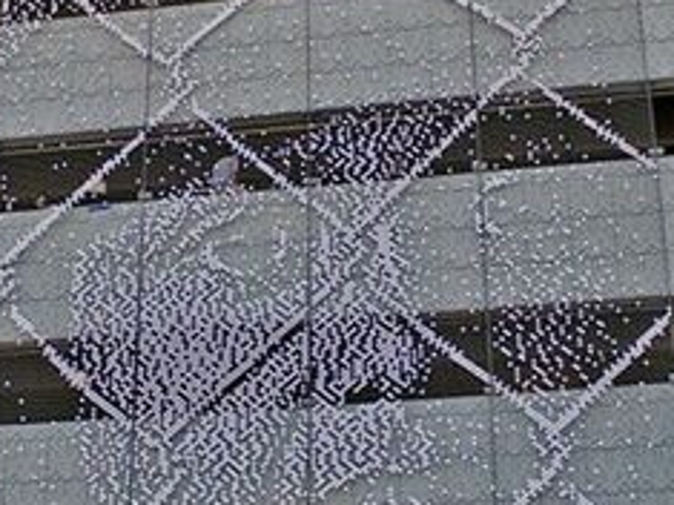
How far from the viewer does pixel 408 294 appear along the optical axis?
625 inches

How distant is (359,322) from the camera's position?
15.8 meters

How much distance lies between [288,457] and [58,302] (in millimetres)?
2850

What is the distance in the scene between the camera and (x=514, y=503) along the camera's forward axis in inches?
587

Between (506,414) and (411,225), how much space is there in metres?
2.08

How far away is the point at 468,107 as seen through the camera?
54.4 feet

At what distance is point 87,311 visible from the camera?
16311 millimetres

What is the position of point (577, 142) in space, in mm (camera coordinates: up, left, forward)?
(1067, -2324, 16566)

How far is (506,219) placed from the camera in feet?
52.5

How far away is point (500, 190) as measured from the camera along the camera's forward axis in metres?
16.1

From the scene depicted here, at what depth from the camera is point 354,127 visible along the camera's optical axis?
16651 millimetres

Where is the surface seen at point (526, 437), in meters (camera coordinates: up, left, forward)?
(-1.64, -1.67, 15.14)

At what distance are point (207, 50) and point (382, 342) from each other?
3736 millimetres

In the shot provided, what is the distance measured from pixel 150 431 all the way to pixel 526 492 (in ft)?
11.4

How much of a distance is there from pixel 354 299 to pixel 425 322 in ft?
2.30

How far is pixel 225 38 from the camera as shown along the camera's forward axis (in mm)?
17336

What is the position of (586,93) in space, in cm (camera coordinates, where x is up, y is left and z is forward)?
(153, -240, 1651)

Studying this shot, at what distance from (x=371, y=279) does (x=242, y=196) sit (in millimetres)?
1591
